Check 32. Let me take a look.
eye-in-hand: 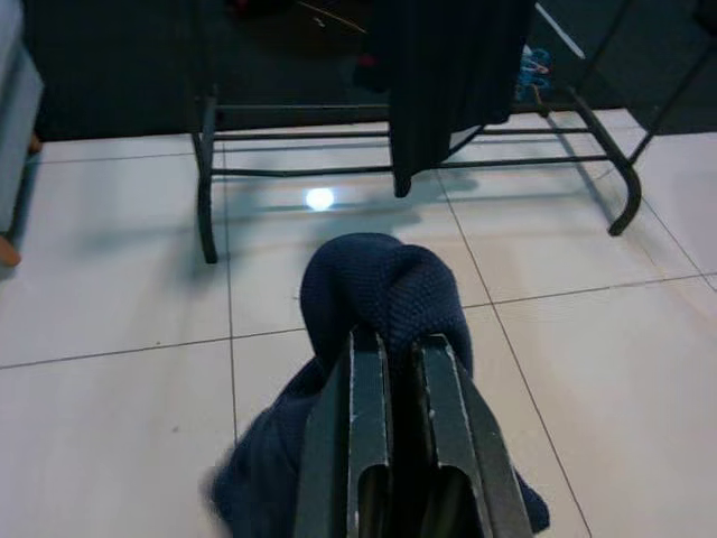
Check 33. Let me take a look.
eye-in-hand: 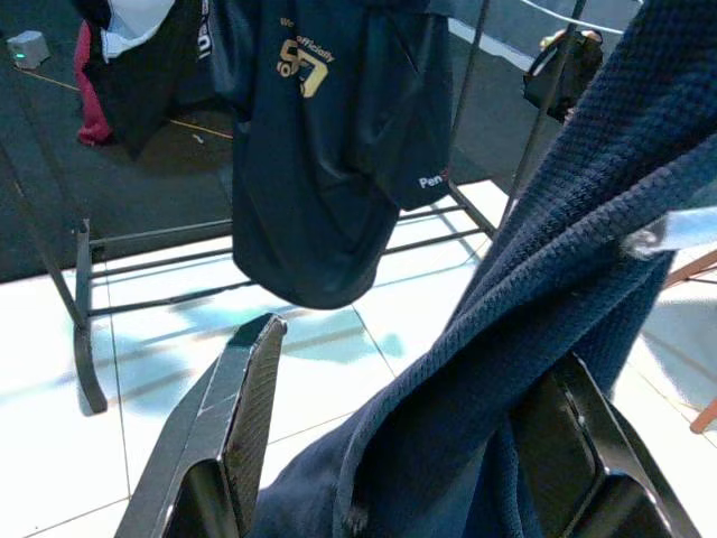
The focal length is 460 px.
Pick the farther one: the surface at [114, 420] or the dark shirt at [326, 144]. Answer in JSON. {"estimate": "surface at [114, 420]"}
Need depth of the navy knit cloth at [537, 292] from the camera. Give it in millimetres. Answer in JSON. {"estimate_mm": 70}
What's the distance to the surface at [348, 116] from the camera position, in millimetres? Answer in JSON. {"estimate_mm": 651}
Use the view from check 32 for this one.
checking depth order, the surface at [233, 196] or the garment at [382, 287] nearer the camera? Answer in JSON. {"estimate": "garment at [382, 287]"}
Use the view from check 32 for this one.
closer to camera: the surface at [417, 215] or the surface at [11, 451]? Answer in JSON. {"estimate": "surface at [11, 451]"}
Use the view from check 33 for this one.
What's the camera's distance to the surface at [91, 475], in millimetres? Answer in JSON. {"estimate_mm": 778}
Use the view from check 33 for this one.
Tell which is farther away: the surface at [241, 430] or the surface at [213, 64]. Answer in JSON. {"estimate": "surface at [213, 64]"}
